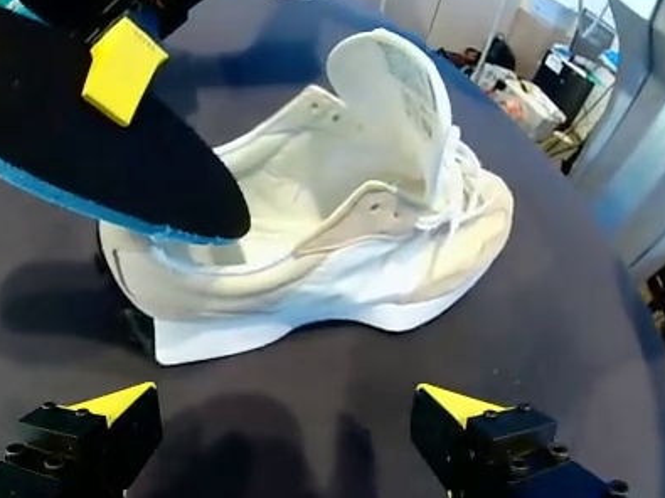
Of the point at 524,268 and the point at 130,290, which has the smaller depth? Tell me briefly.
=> The nearer one is the point at 130,290.
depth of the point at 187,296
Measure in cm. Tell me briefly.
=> The camera is 14.4 cm from the point at 187,296.
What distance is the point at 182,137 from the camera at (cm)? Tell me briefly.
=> 12.8 cm from the camera.
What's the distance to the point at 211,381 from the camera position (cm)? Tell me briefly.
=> Estimated at 19.2 cm.
